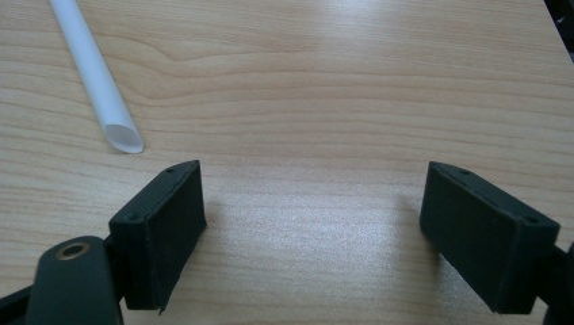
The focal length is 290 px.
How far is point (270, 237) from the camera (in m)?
0.10
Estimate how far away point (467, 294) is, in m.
0.09
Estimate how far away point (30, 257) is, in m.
0.10
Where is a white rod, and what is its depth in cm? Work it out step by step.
Location: (117, 122)
Edge pixels: (83, 82), (107, 70)
Size in pixels = √((107 − 83)² + (82 − 70)²) = 27 px
True size ≈ 1.1 cm
Depth = focal length × true size ÷ size in pixels = 290 × 1.1 ÷ 27 = 11.8 cm
